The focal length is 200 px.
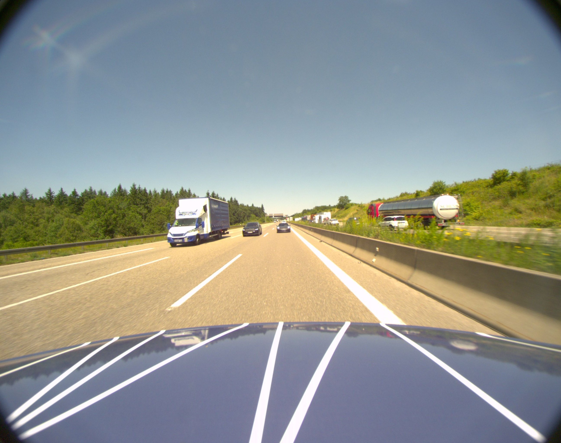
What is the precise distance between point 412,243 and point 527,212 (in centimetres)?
2811

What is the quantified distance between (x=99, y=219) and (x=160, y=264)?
7258 centimetres

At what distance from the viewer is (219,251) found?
11916mm

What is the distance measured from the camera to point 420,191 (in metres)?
47.1

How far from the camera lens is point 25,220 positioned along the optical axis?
5391cm

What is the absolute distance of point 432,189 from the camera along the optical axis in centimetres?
4183

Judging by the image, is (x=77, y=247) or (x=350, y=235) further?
(x=77, y=247)

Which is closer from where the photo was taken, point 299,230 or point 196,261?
point 196,261

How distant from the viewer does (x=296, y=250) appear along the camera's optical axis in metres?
11.0

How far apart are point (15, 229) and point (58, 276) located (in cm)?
6733

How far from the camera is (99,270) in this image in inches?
307

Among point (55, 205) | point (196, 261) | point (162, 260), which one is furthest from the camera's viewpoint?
point (55, 205)

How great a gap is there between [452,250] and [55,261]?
749 inches

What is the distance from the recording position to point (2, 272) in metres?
8.95

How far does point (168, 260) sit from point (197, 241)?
219 inches

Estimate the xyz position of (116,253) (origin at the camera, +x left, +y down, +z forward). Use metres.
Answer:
(11.26, 2.03, 13.40)

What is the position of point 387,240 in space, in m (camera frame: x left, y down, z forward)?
(-3.85, 0.60, 7.15)

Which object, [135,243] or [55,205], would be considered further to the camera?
[55,205]

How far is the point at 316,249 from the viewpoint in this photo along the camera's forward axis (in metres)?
11.1

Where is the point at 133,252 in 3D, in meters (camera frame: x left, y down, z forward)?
(10.18, 1.94, 13.52)

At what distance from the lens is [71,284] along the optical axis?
238 inches

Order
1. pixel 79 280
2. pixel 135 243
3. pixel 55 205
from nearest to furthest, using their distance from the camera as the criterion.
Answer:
pixel 79 280
pixel 135 243
pixel 55 205

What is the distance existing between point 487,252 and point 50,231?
87.3 metres
